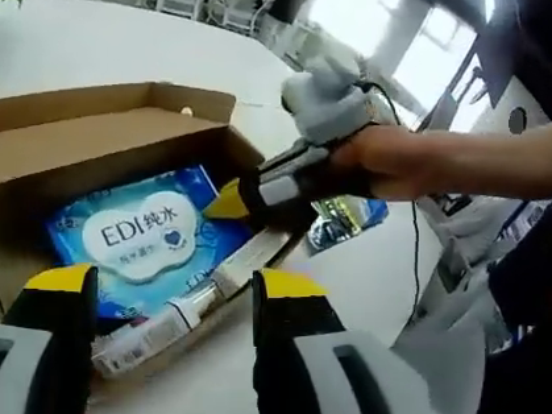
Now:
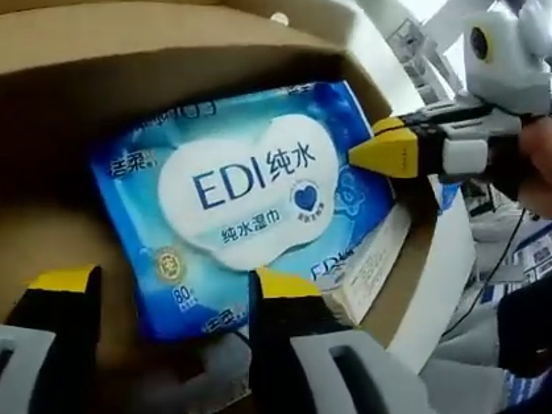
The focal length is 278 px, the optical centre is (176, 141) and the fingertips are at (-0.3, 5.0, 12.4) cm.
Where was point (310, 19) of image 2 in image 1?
[206, 108]
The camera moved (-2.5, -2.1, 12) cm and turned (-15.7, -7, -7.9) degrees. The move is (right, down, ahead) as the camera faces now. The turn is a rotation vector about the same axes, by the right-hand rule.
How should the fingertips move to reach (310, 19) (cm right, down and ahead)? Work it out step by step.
In image 1: (206, 108)
Lens distortion: too large to triangulate
Estimated depth ≈ 20.9 cm
Right of the camera ≈ 11.9 cm
Down from the camera ≈ -10.9 cm
From the fingertips = (right, down, depth) - fingertips = (11.9, -10.9, 20.9) - (-0.3, 5.0, 12.4) = (12.2, -15.9, 8.5) cm
Is that point where the fingertips would close? no
